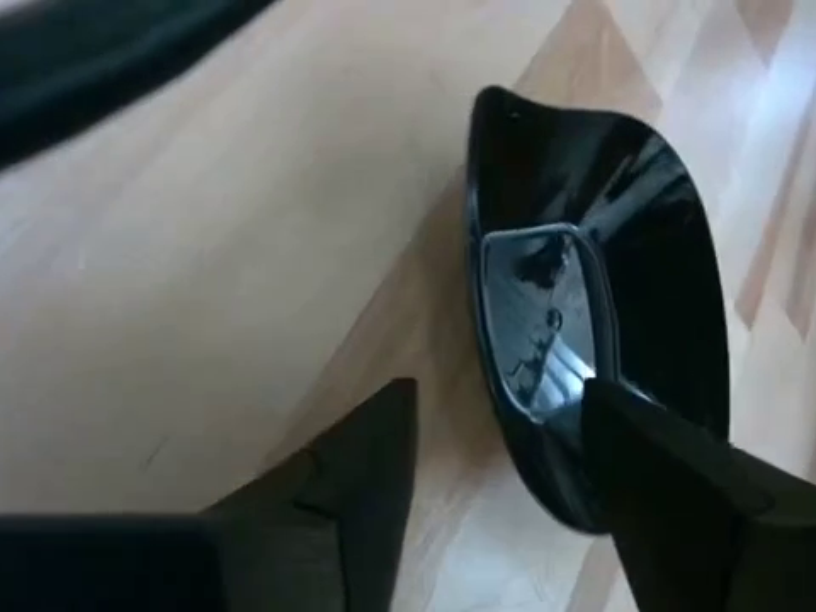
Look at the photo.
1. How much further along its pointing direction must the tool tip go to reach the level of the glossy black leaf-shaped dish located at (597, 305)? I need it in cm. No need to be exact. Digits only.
3
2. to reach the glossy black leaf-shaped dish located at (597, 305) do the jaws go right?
yes
